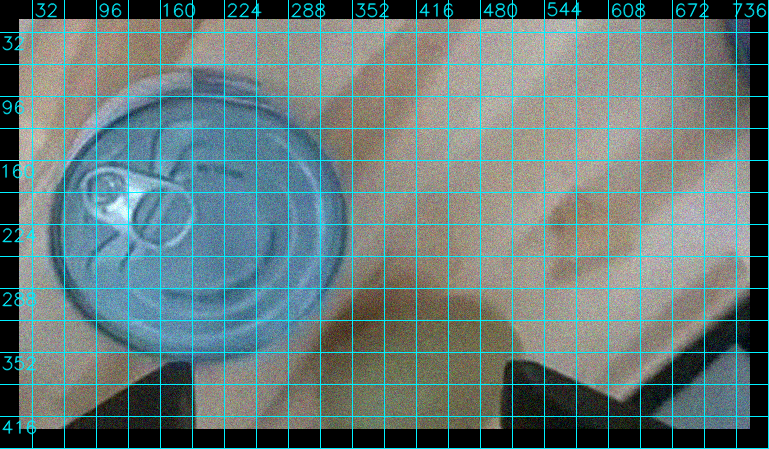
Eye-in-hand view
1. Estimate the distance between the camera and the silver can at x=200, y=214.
Approx. 213 millimeters.
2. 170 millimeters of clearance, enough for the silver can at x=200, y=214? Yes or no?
Yes.
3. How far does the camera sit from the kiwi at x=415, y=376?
Approx. 246 millimeters.
